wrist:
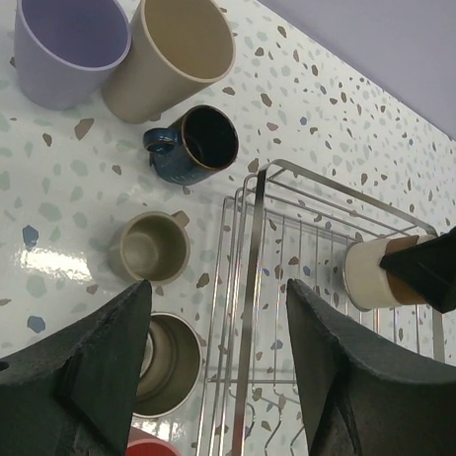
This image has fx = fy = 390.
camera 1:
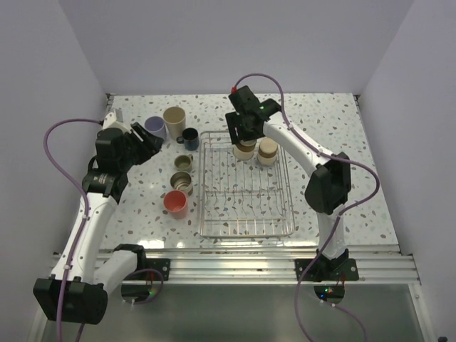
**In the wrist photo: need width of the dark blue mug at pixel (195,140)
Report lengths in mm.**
60

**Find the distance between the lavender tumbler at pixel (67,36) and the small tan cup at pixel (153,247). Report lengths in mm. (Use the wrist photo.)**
205

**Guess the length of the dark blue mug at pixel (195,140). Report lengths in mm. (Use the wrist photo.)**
93

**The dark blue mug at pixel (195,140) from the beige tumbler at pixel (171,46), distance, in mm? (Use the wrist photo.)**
92

